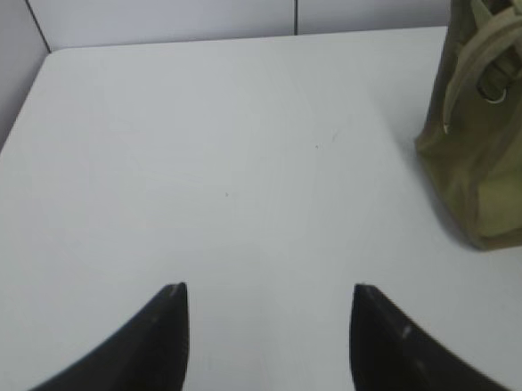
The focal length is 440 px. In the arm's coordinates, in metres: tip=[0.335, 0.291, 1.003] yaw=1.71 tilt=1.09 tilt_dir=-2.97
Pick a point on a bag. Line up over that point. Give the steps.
Bag: pixel (480, 144)
Going straight down, the gripper lands: below the picture
Error right in the picture ≈ 0.187 m
Error up in the picture ≈ 0.247 m
Picture right, in the arm's axes = (cos(yaw), sin(yaw)) = (cos(1.71), sin(1.71)) = (-0.139, 0.990)
Picture up, in the arm's axes = (-sin(yaw), cos(yaw)) = (-0.990, -0.139)
Move = error right × picture right + error up × picture up = 0.187 × (-0.139, 0.990) + 0.247 × (-0.990, -0.139) = (-0.271, 0.151) m
Goal = tip + move = (0.335, 0.291) + (-0.271, 0.151) = (0.064, 0.442) m
Length of the move = √((-0.271)² + 0.151²) = 0.310 m
Lined up to begin with (within 0.02 m)? 0.310 ≥ 0.02, so no
